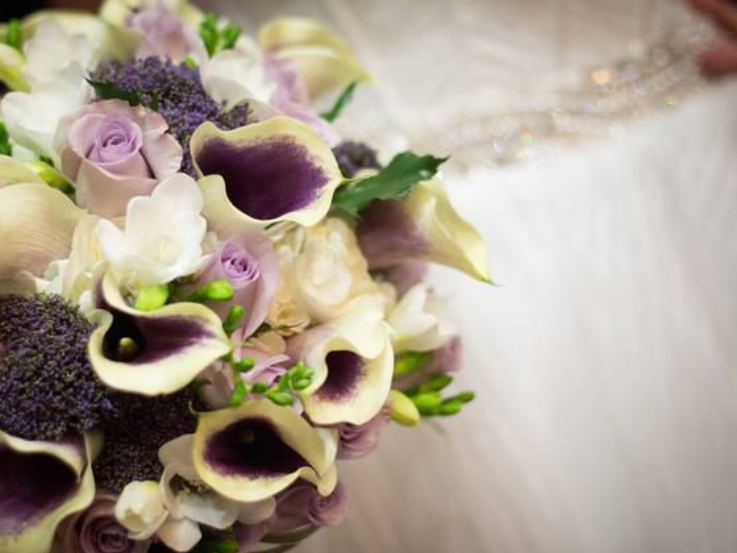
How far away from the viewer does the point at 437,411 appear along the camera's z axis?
552 mm

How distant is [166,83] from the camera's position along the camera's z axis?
0.53 meters

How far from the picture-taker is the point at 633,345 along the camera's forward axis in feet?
2.86

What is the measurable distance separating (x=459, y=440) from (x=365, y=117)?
349 mm

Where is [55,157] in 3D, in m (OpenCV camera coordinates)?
(-0.18, -0.07, 0.51)

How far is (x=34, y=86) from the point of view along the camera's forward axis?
53 centimetres

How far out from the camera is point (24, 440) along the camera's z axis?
43 centimetres

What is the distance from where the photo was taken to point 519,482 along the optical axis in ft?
2.59

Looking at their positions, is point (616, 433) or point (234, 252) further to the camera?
point (616, 433)

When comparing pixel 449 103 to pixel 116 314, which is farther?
pixel 449 103

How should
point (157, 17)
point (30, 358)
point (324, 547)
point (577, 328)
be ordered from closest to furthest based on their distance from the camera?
1. point (30, 358)
2. point (157, 17)
3. point (324, 547)
4. point (577, 328)

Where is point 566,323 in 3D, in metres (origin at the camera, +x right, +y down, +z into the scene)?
(0.19, 0.05, 0.88)

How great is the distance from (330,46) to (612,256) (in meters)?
0.40

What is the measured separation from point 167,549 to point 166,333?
0.14 metres

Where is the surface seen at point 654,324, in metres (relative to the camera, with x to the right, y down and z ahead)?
(0.27, 0.05, 0.88)

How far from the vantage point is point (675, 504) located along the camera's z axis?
2.61 ft

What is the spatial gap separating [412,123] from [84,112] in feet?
1.64

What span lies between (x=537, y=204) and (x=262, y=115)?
466 millimetres

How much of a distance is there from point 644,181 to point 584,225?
0.09m

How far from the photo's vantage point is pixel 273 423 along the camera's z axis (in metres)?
0.47

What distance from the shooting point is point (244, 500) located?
0.45m

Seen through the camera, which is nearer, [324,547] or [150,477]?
[150,477]

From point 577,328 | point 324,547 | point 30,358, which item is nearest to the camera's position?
point 30,358
